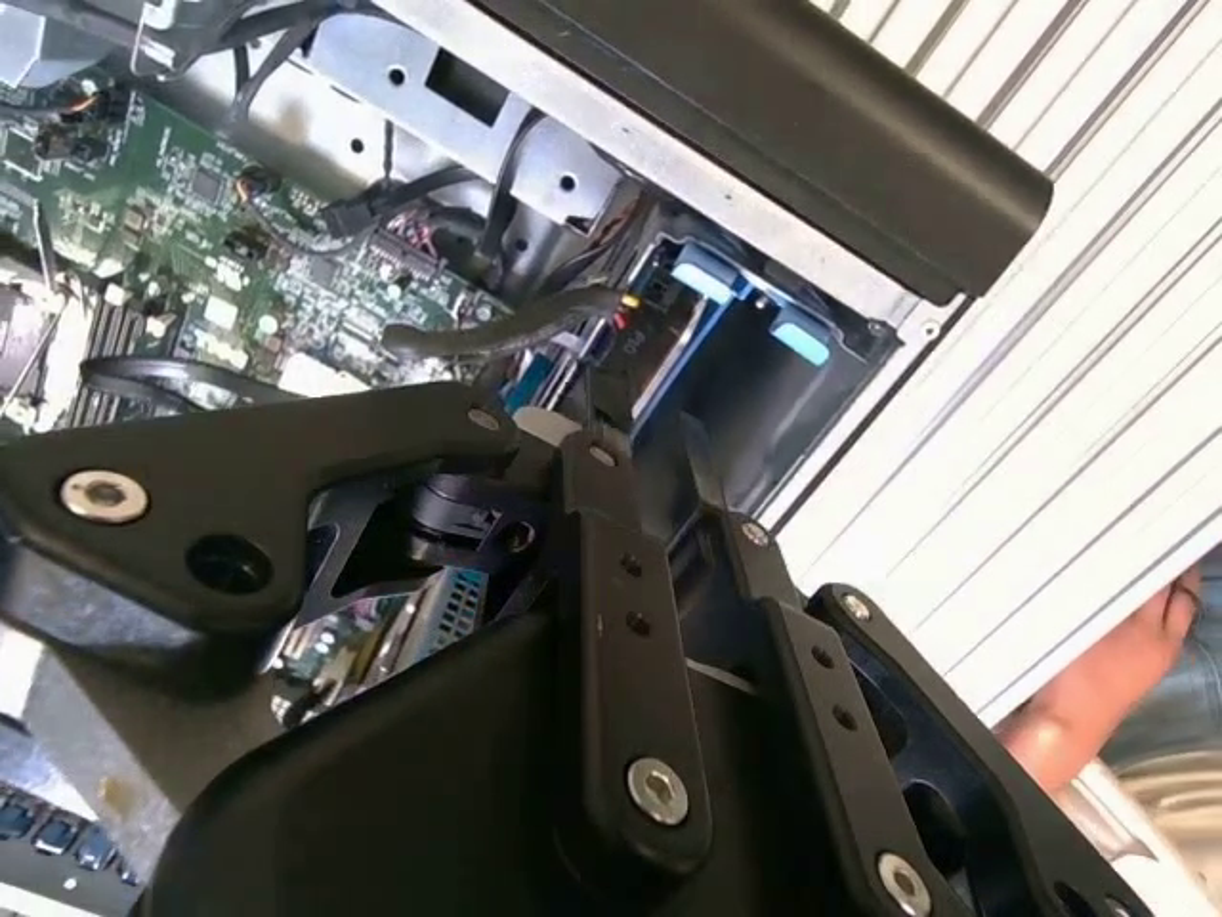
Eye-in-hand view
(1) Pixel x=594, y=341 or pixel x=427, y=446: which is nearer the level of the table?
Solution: pixel x=594, y=341
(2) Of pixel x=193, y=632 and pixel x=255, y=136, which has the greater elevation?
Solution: pixel x=193, y=632
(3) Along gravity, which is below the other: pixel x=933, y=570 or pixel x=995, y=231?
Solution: pixel x=933, y=570
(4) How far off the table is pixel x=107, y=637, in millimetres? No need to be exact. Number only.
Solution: 304
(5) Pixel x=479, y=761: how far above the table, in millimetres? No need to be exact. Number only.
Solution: 304
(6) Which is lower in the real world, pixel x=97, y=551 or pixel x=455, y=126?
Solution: pixel x=455, y=126
